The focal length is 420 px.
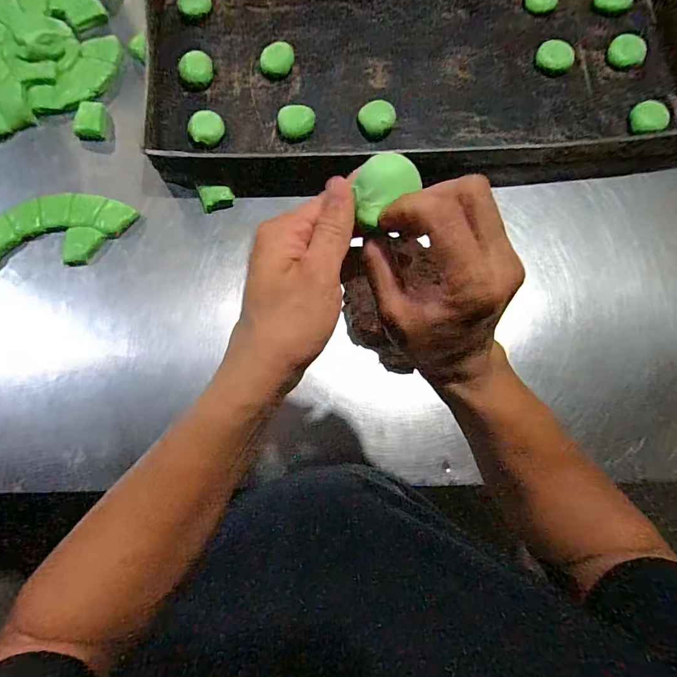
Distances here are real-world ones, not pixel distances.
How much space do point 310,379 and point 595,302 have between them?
16.03 inches

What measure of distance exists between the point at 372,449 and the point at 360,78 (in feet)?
1.84

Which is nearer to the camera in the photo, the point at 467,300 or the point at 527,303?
the point at 467,300

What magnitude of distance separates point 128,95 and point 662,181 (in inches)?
31.89

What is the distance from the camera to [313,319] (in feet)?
0.75

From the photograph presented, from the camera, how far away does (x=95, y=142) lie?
24.90 inches

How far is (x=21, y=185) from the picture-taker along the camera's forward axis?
611 mm

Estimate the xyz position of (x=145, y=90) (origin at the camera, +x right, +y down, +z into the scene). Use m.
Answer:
(-0.269, -0.343, 0.591)

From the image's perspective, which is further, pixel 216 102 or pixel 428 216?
pixel 216 102

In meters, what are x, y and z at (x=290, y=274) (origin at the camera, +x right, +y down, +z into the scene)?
(-0.026, -0.034, 0.225)

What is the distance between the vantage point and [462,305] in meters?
0.23

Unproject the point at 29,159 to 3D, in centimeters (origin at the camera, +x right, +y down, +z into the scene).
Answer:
(-45.9, -26.5, 62.2)

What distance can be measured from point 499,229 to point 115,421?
50.6cm

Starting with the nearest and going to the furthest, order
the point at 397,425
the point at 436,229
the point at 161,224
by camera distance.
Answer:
the point at 436,229 → the point at 397,425 → the point at 161,224

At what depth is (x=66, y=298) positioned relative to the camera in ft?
1.87

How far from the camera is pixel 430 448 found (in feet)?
1.78

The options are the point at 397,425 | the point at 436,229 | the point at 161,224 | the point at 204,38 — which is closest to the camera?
the point at 436,229

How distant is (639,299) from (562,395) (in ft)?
0.63

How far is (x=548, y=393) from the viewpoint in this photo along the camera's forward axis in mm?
546

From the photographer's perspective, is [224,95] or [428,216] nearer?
[428,216]

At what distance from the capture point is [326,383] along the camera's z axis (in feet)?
1.83

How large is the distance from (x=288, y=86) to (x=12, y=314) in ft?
1.72

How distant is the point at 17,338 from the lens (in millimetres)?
556
